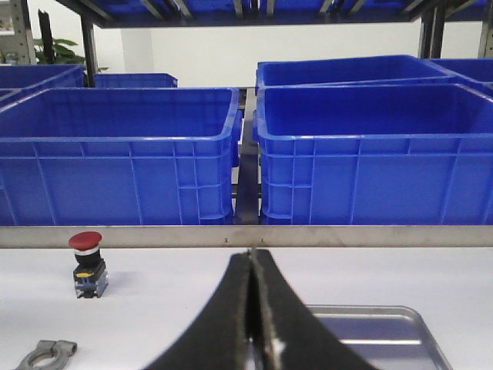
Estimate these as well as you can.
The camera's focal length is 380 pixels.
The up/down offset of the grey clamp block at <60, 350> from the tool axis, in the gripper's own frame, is 223 millimetres down.
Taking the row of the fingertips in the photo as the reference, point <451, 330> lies below it.
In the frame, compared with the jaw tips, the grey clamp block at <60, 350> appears lower.
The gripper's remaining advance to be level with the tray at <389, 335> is 217 millimetres.
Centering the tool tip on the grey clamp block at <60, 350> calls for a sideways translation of 186 millimetres left.
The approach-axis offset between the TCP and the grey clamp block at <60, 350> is 195 millimetres.
